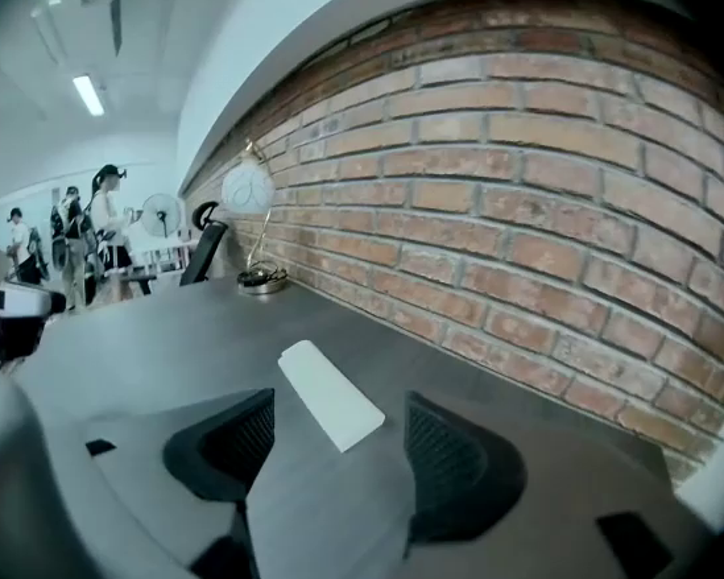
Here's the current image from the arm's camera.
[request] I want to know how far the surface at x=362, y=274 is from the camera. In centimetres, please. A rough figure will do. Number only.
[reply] 45
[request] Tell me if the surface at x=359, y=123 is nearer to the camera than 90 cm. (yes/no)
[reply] Yes
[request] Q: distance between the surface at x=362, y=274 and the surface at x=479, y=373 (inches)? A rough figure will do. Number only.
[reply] 12
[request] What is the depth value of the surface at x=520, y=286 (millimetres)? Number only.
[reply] 260
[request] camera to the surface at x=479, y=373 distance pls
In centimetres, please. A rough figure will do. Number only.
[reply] 30
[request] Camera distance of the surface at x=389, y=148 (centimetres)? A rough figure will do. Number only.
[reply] 34
